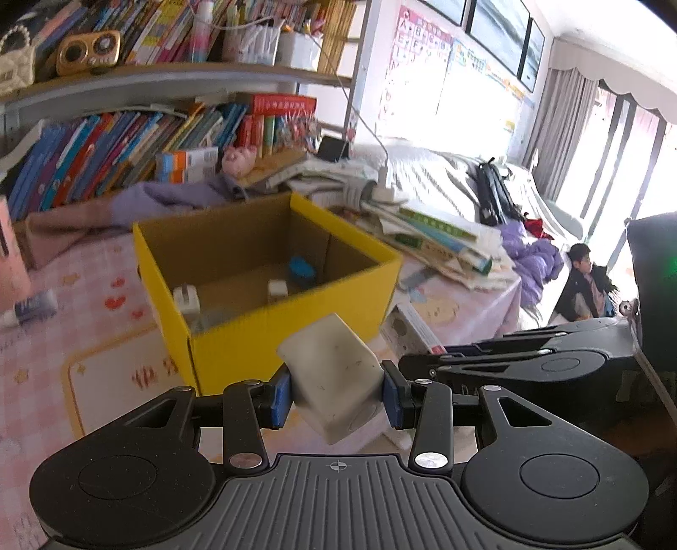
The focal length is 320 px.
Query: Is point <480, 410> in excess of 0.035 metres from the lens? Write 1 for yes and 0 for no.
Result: 1
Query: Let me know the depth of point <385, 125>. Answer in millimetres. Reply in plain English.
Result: Point <385, 125> appears at a camera distance of 1343 millimetres.
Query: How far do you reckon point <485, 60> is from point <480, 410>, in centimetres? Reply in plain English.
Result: Measured in 3D, the distance from point <485, 60> to point <480, 410> is 231.5 centimetres.
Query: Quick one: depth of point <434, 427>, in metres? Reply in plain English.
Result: Relative to the camera, point <434, 427> sits at a depth of 0.073 metres.
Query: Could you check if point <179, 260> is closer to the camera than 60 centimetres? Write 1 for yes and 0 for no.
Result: 1
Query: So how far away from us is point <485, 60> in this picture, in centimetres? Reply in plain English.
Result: In camera coordinates, point <485, 60> has a depth of 151.3 centimetres.
